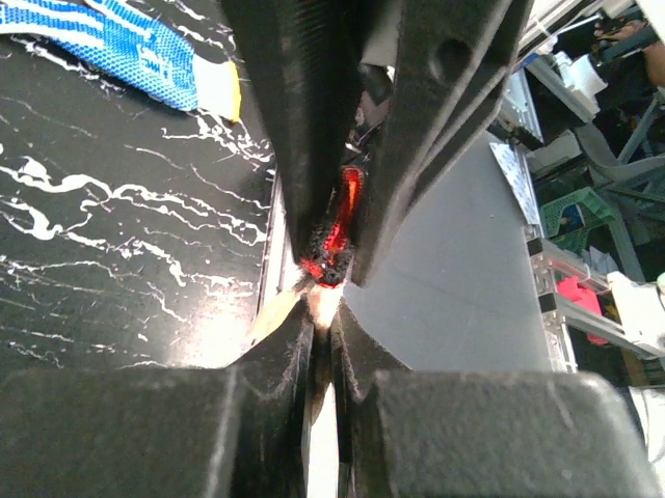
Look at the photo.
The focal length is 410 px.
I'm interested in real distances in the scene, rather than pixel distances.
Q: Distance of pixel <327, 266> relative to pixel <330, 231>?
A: 0.6 in
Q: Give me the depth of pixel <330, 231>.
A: 4.8 in
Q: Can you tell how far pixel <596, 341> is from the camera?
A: 32.2 in
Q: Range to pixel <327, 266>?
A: 4.3 in
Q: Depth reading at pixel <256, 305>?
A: 14.9 in
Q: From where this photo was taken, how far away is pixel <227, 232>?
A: 15.3 in
